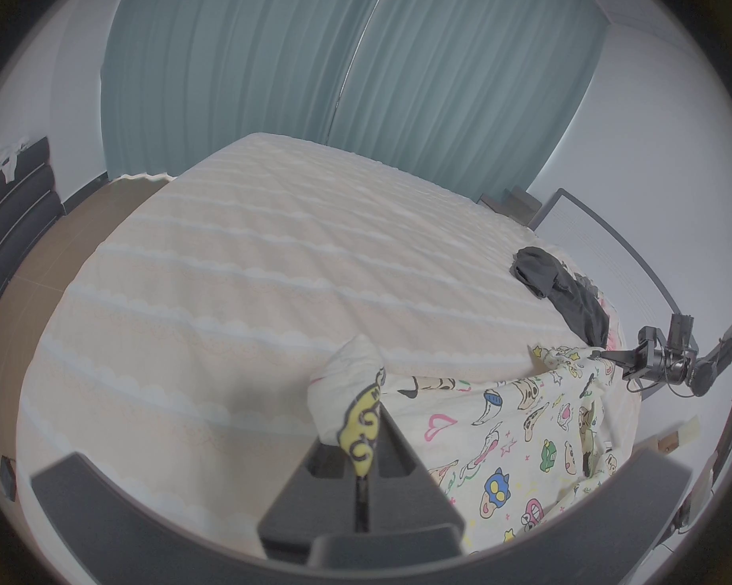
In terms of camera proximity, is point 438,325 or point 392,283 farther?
point 392,283

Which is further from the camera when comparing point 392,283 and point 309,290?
point 392,283

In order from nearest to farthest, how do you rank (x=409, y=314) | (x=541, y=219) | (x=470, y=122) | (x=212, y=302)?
(x=212, y=302), (x=409, y=314), (x=470, y=122), (x=541, y=219)

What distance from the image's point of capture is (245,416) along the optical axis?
0.13m

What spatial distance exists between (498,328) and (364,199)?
406 millimetres

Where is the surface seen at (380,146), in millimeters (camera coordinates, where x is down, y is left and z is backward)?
(-898, -96, -1106)

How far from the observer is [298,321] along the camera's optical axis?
0.20 meters

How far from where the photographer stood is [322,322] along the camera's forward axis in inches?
8.30

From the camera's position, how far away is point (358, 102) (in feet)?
2.90

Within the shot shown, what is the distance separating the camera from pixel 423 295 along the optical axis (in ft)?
1.00

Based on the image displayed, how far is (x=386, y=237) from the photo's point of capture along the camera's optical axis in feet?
1.25

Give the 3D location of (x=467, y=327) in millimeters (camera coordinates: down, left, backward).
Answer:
(53, -154, -291)

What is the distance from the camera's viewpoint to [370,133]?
3.397ft

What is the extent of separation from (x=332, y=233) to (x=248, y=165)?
1.125 ft

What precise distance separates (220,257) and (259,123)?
4.062 feet

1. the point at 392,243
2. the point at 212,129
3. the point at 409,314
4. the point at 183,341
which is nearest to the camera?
the point at 183,341

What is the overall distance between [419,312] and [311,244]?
18.2 centimetres

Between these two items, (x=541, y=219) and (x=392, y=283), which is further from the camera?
(x=541, y=219)

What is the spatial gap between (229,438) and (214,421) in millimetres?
17

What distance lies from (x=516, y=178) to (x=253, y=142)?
1.95 meters

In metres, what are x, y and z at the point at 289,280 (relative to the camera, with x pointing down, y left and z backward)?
(-0.014, 0.090, -0.233)

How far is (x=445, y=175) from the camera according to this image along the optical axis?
1.30 metres

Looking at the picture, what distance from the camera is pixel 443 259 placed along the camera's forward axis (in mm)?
410
